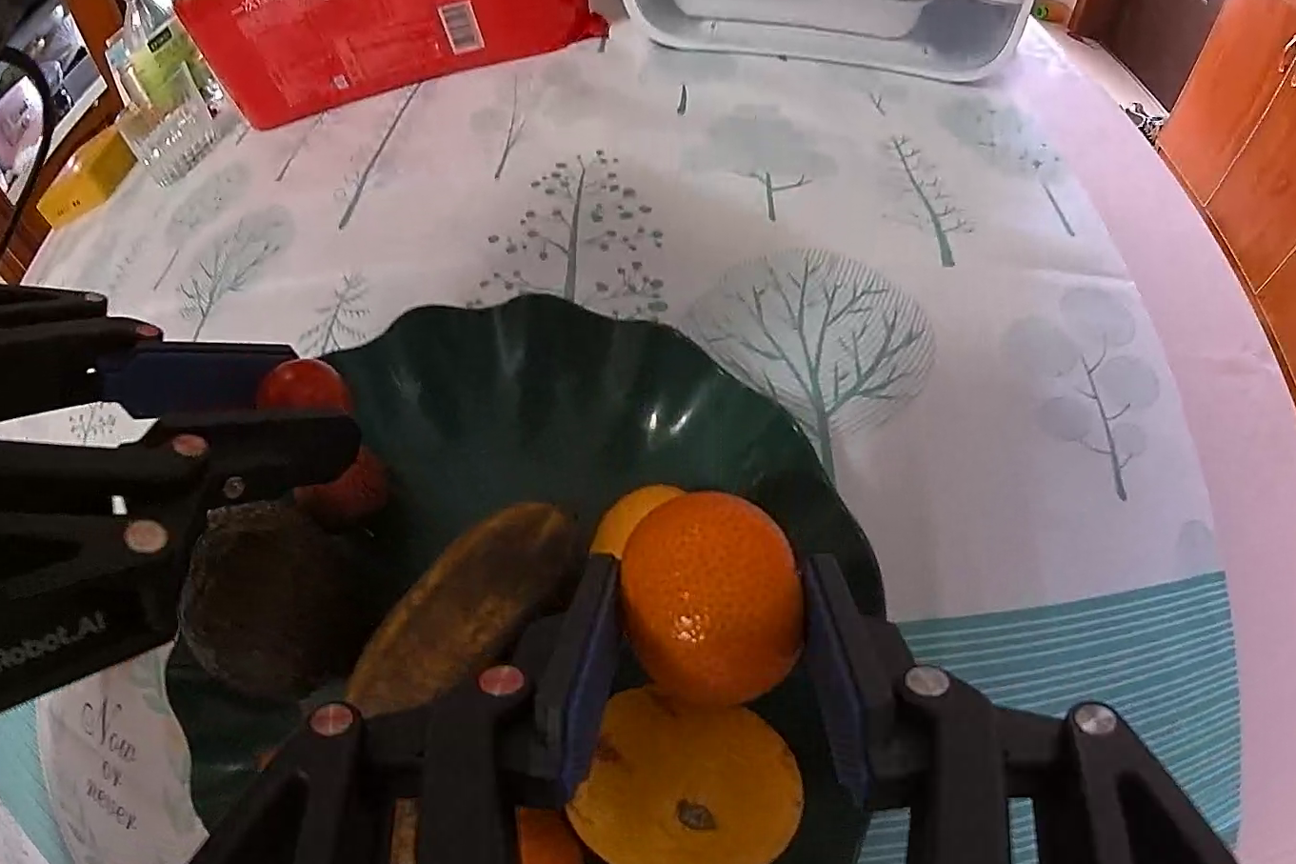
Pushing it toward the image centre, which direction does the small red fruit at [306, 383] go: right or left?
right
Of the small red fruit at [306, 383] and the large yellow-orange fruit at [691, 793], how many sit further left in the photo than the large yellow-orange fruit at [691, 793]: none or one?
one
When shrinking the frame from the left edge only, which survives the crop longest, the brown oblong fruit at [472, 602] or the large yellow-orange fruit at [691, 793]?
the large yellow-orange fruit
